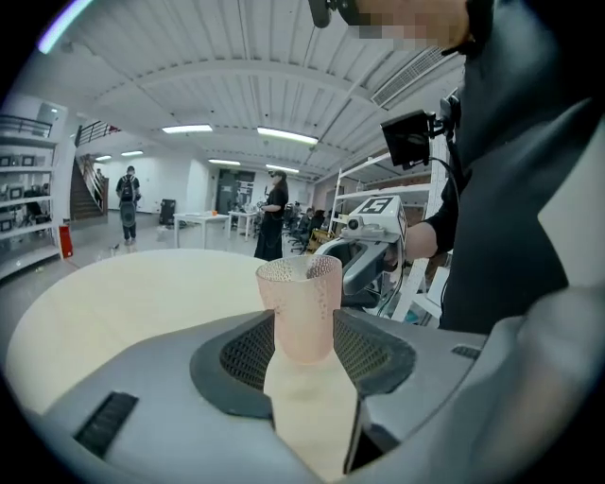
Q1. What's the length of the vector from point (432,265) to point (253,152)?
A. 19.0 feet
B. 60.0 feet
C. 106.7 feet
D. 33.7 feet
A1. A

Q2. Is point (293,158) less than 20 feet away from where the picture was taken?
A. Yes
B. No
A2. A

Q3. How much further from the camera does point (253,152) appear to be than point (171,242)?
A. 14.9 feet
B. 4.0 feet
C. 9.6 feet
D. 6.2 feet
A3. D

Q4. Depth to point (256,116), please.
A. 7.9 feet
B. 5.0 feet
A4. A

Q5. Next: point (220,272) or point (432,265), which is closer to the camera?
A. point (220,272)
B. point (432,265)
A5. A

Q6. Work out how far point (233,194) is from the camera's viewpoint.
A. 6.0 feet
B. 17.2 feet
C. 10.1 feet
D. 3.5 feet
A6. B

